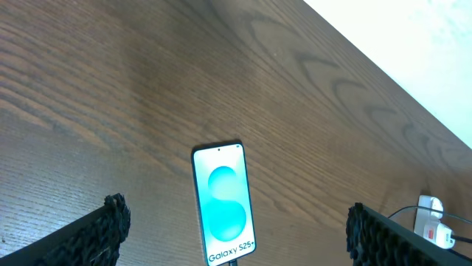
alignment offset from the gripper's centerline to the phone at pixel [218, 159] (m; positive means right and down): [-0.026, 0.102]
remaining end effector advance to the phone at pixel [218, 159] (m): 0.203
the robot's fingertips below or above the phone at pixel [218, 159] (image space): below
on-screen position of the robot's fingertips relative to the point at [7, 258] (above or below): above
